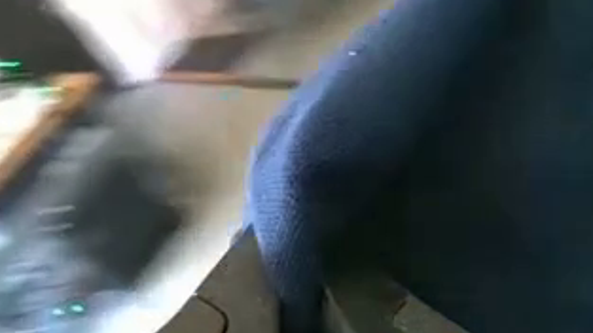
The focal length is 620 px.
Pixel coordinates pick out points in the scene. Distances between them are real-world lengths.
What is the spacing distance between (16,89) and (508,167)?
3319mm

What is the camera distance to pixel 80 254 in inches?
122.53

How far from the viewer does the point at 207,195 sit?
3260 mm

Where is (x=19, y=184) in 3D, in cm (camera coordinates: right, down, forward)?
(-141.4, 9.3, 301.0)

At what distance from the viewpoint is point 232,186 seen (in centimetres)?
326.7

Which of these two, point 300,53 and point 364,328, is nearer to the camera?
point 364,328

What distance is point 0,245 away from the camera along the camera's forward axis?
3.01 m

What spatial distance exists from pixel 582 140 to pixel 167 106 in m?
3.25

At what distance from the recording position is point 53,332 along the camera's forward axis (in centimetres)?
309.7

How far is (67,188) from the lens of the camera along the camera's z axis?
3075mm

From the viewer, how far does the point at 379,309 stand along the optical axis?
7.3 cm

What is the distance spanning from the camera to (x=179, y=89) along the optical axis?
329.5 centimetres

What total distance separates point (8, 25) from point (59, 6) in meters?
0.28

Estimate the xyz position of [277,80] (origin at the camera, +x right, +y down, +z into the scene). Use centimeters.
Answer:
(-11.2, -47.8, 339.5)

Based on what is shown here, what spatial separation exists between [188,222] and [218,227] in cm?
18.6

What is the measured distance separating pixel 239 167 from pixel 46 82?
3.690ft

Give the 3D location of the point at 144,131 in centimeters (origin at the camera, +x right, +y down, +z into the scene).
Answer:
(-82.2, -19.0, 324.8)

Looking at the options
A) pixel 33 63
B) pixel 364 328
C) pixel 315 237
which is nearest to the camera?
pixel 364 328

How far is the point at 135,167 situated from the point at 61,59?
69.8 cm

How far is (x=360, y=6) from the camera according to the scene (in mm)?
3672

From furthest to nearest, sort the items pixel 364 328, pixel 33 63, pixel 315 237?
1. pixel 33 63
2. pixel 315 237
3. pixel 364 328

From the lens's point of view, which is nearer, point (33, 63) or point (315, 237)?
point (315, 237)
